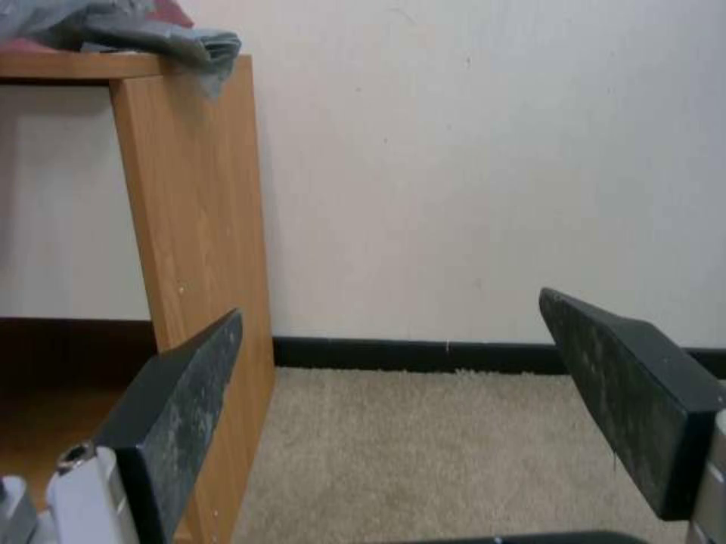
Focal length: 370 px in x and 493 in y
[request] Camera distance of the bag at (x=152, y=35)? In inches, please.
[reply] Its depth is about 11.7 inches.
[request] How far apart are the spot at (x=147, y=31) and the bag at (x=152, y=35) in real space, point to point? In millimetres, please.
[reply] I'd say 6 millimetres.
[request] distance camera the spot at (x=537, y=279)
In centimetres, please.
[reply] 69.7 centimetres from the camera.
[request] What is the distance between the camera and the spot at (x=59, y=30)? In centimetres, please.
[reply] Approximately 28.8 centimetres.
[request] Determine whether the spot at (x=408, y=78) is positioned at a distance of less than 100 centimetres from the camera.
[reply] Yes
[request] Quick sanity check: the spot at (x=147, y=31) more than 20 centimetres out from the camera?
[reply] Yes
